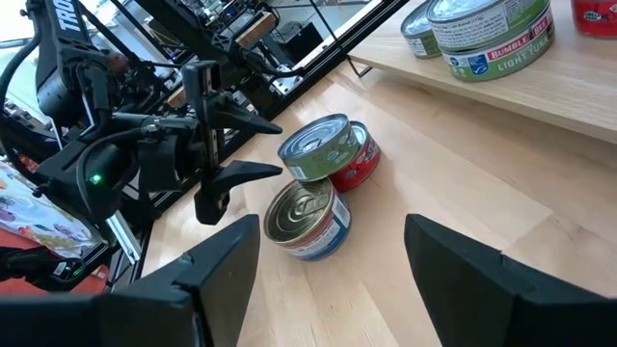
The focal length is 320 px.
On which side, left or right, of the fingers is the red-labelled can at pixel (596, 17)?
right
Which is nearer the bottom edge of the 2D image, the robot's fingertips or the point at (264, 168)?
the robot's fingertips
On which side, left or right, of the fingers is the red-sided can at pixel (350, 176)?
right
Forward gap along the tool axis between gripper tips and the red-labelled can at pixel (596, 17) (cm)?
15.1
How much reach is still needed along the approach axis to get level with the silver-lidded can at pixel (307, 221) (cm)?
17.0
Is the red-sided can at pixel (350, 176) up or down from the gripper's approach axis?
down
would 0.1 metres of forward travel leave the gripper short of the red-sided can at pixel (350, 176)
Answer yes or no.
yes
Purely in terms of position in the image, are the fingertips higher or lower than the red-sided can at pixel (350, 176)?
lower
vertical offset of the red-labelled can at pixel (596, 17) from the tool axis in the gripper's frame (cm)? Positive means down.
-8.1
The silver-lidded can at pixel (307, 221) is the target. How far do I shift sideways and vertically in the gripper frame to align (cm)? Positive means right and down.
(-1.0, 9.4)
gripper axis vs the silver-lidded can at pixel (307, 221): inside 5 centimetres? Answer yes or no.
no
